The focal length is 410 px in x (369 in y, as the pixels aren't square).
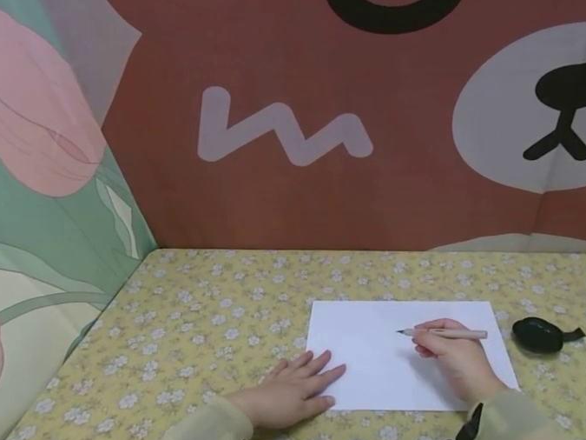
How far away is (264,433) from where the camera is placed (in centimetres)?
50.2

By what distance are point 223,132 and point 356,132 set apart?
0.218 metres

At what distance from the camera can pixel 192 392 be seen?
57.8 cm

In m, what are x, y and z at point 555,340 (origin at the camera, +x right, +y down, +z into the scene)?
(0.384, 0.195, 0.545)

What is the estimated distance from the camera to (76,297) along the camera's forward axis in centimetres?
70.4

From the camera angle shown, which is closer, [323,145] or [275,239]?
[323,145]

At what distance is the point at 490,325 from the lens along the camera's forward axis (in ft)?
1.952

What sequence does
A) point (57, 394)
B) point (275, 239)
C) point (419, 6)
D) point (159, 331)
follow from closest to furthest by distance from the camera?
point (419, 6), point (57, 394), point (159, 331), point (275, 239)

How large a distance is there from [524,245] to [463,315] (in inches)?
9.18

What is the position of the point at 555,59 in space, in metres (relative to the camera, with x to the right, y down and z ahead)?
(0.364, -0.249, 0.542)

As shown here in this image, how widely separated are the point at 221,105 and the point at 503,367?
2.005ft

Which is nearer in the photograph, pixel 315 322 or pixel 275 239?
pixel 315 322

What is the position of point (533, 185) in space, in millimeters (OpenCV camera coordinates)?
(407, -67, 652)

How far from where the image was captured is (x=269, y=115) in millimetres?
685

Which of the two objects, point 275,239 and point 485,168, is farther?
point 275,239

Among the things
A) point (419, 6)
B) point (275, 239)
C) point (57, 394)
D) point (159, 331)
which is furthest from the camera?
point (275, 239)

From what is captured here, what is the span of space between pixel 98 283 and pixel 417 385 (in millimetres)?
559

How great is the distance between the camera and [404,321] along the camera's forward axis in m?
0.632

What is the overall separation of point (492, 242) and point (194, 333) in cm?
56.2

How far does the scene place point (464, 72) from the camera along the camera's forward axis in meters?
0.582

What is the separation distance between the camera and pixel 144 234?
2.896 ft

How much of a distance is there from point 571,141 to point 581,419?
44.4 cm

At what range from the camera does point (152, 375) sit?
0.612m
